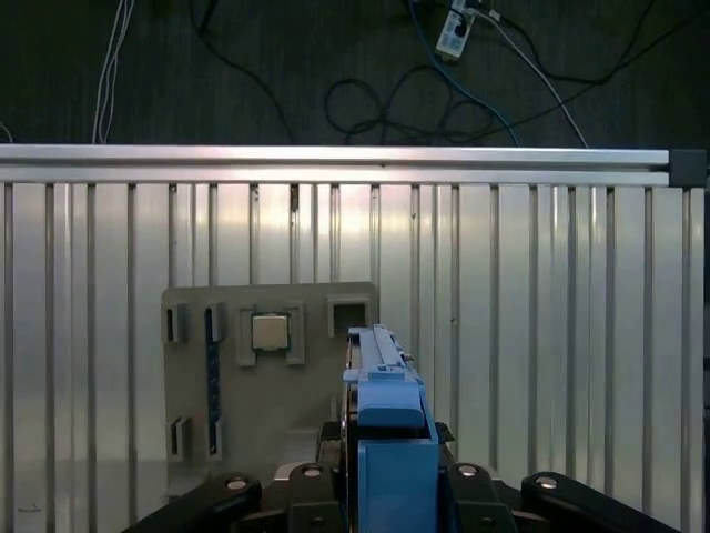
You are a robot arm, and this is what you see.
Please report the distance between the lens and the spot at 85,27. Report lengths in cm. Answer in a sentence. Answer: The range from the camera to the spot at 85,27 is 125.9 centimeters.
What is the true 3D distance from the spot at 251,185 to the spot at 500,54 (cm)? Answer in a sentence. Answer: Going straight from the spot at 251,185 to the spot at 500,54 covers 115.0 centimeters.
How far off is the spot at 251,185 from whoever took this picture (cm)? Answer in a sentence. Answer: Along the camera's viewing axis, the spot at 251,185 is 43.7 centimeters out.
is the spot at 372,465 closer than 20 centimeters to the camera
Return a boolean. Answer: True
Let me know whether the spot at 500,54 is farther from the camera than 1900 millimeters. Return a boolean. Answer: False
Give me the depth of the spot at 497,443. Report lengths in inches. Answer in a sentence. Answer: The distance between the lens and the spot at 497,443 is 17.3 inches.
